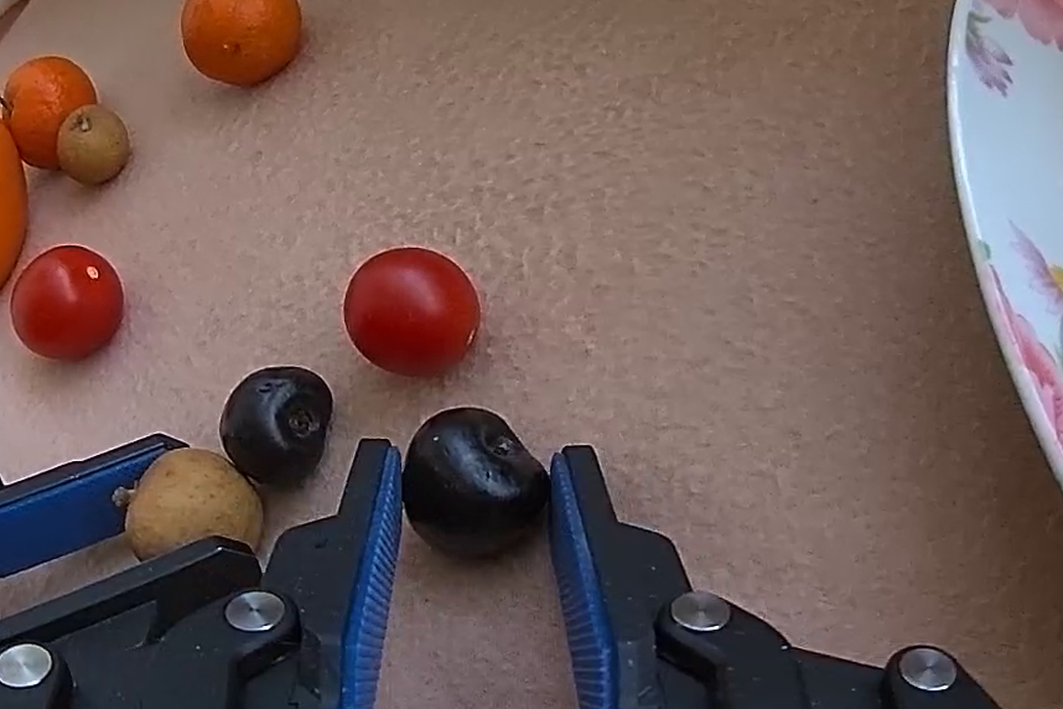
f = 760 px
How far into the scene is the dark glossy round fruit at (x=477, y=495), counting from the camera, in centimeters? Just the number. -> 11.6
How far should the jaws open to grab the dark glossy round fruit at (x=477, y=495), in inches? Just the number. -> 0.9
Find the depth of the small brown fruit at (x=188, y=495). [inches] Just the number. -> 5.0
